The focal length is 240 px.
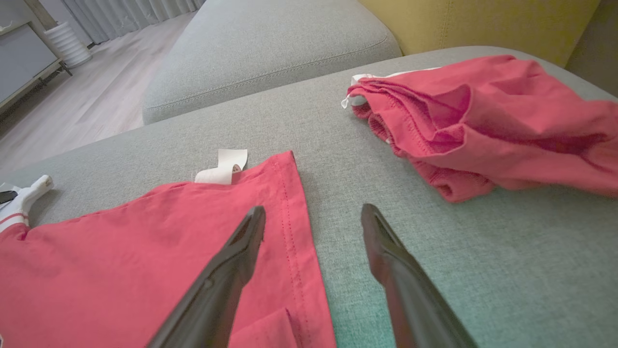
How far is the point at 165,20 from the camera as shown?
2.888 m

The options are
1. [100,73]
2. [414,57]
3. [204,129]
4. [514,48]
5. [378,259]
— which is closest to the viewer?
[378,259]

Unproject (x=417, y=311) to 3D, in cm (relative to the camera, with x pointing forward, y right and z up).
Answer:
(6.0, 2.8, -3.1)

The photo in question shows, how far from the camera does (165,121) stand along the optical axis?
1.072 feet

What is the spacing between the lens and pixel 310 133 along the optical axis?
21.9 cm

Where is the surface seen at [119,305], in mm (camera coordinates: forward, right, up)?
(144, -118, -71)

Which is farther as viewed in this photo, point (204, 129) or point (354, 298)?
point (204, 129)

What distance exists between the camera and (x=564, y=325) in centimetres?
10.4

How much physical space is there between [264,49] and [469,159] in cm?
46.3

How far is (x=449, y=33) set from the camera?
385mm

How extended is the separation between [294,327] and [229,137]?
0.189m

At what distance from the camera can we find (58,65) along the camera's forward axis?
2104 mm

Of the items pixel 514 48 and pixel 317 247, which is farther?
pixel 514 48

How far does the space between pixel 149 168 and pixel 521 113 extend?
0.945 feet

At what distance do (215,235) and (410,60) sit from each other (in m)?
0.325

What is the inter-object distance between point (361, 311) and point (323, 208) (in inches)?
2.67

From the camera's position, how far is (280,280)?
0.444 feet

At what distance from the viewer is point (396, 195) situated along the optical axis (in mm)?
161

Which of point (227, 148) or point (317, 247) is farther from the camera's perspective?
point (227, 148)

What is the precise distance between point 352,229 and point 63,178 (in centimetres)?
33.1

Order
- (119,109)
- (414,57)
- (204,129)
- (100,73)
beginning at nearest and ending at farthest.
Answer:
(204,129) → (414,57) → (119,109) → (100,73)

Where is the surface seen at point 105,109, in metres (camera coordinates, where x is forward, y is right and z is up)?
(1.418, -1.256, 0.514)

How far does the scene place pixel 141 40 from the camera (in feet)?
8.102
